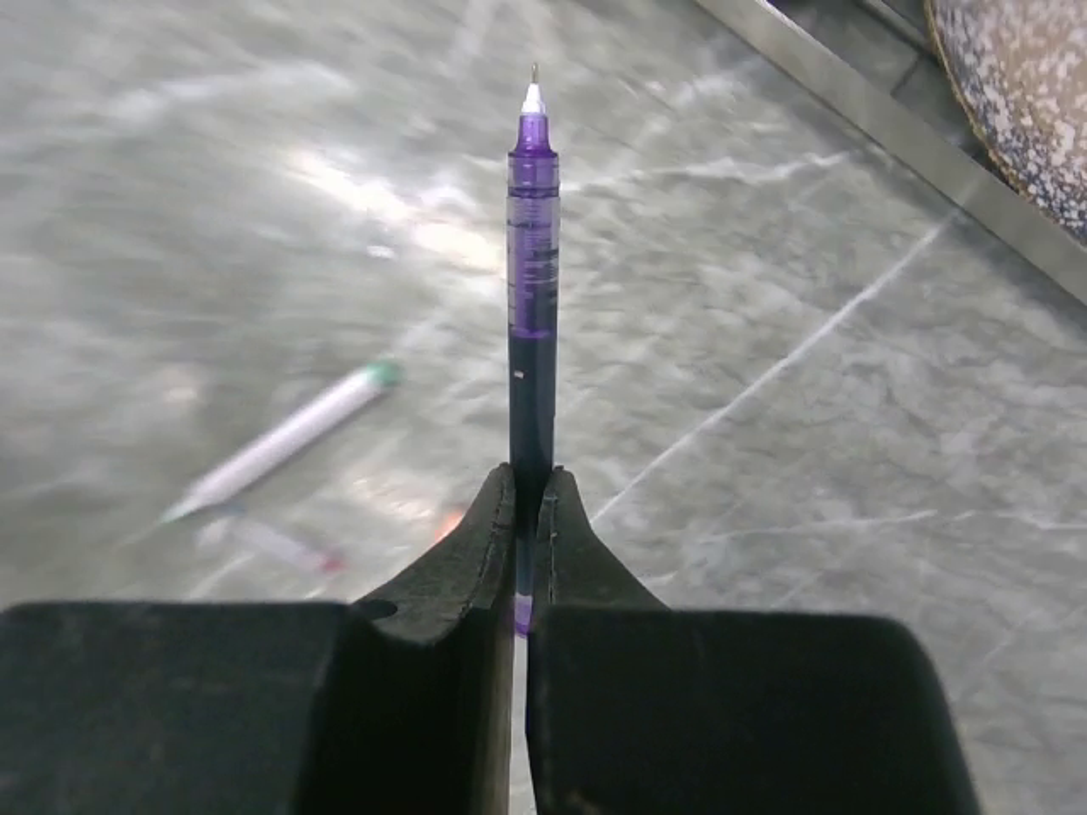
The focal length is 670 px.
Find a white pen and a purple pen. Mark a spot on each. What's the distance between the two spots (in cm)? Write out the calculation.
White pen: at (371, 381), depth ≈ 26.6 cm
Purple pen: at (534, 162), depth ≈ 11.7 cm
Offset across the image ≈ 7.7 cm
Depth offset = 26.6 - 11.7 = 14.9 cm
Total distance = sqrt(offset across the image^2 + depth offset^2) = sqrt(7.7^2 + 14.9^2) = 16.8 cm
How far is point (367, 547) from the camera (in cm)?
27.5
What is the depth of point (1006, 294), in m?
0.261
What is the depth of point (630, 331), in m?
0.269
